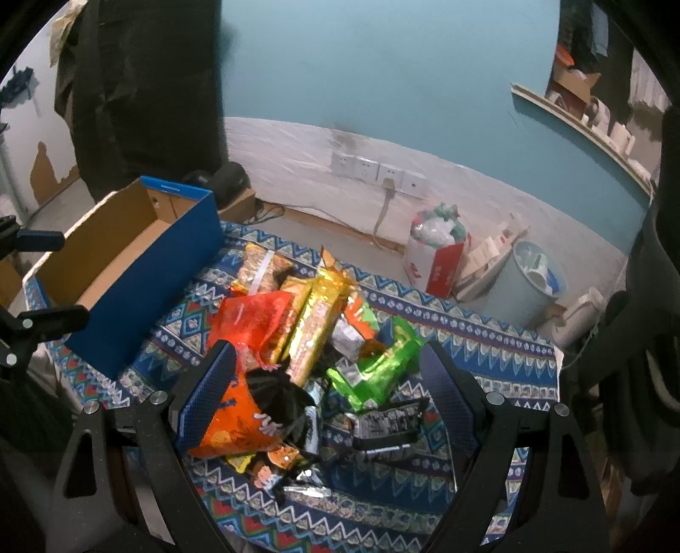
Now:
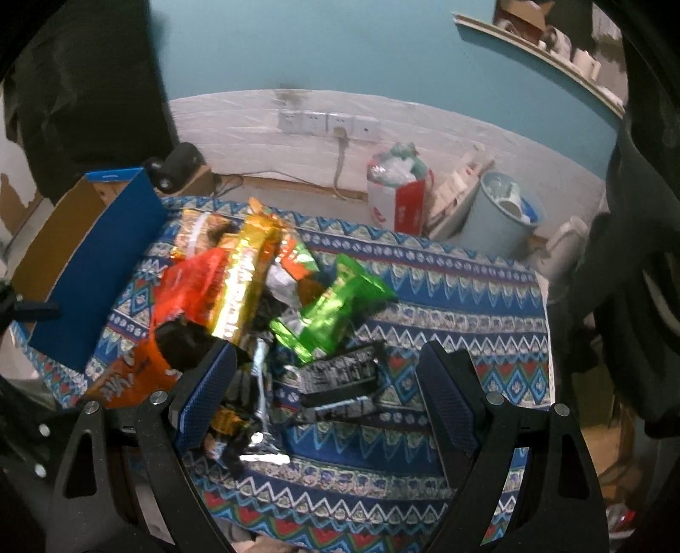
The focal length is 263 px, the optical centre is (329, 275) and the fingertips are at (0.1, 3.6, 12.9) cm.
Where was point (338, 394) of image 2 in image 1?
[387, 441]
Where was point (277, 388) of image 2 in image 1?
[326, 429]
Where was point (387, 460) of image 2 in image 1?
[413, 499]
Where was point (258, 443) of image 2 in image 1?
[305, 477]
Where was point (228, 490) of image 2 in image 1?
[268, 517]
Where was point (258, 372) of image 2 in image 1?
[312, 414]
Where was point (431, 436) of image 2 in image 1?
[451, 482]
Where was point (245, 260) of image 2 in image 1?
[318, 313]
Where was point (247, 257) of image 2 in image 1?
[321, 310]
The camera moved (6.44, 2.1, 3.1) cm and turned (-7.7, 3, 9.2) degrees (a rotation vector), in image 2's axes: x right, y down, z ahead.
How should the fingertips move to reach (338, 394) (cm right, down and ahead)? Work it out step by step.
Same point in image 1: (387, 441)
Lens distortion: too large to triangulate
Depth by eye ≈ 22.2 cm
Right of the camera ≈ 0.8 cm
Down from the camera ≈ 10.8 cm
Offset = (right, down, depth) − fingertips = (0.8, 10.8, 22.2) − (0.1, 3.6, 12.9) = (0.7, 7.2, 9.3) cm
Would the fingertips close on that exact spot? no
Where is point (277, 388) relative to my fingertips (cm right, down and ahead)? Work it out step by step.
Same point in image 1: (326, 429)
Lens distortion: too large to triangulate
Depth by eye ≈ 27.1 cm
Right of the camera ≈ -5.7 cm
Down from the camera ≈ 12.6 cm
Offset = (right, down, depth) − fingertips = (-5.7, 12.6, 27.1) − (0.1, 3.6, 12.9) = (-5.8, 9.0, 14.2) cm
Would the fingertips close on that exact spot? no
